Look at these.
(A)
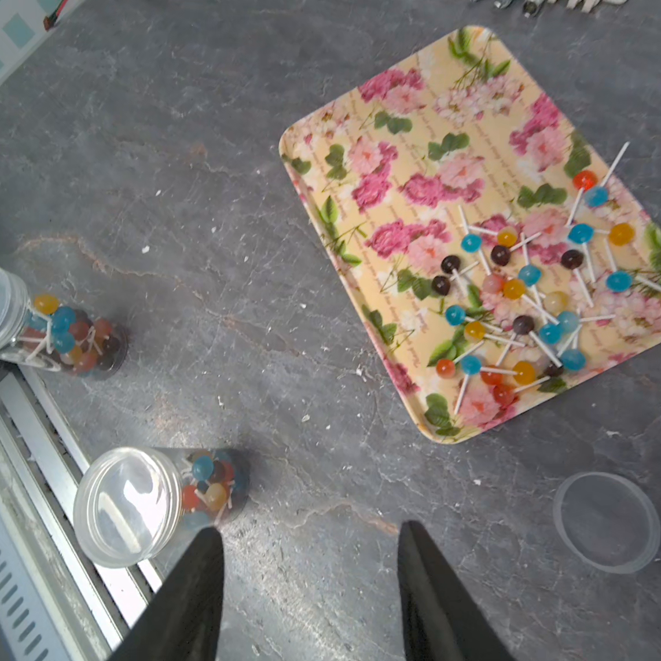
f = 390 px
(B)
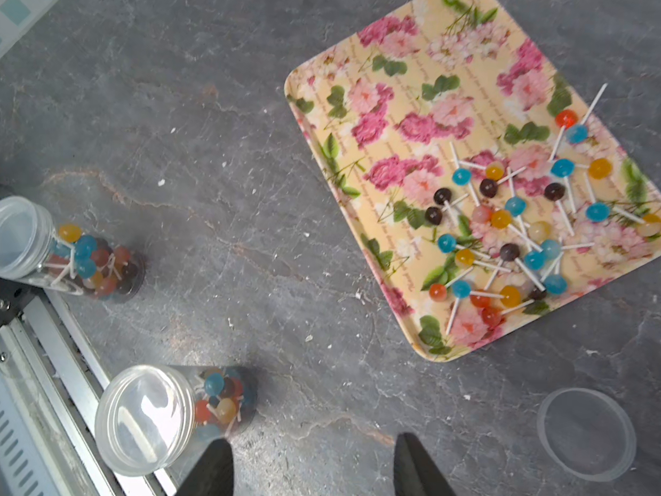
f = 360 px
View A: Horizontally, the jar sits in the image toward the left.
